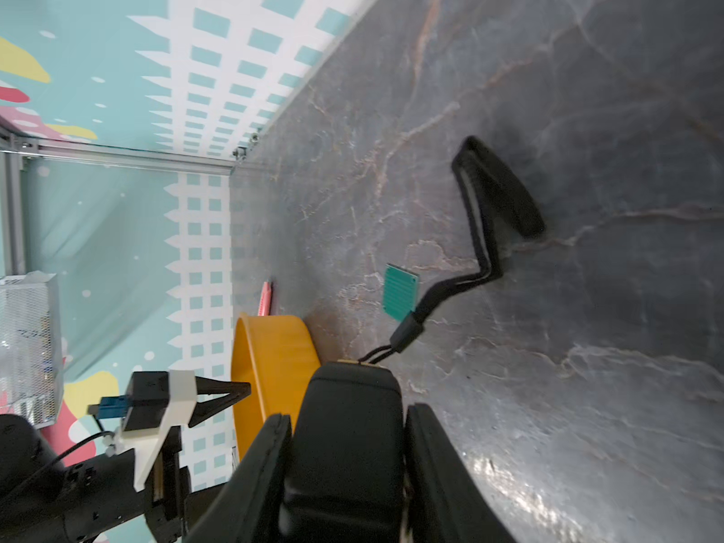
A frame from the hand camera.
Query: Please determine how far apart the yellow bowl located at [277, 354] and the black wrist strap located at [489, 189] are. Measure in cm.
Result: 21.4 cm
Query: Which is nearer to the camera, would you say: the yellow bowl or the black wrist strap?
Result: The black wrist strap
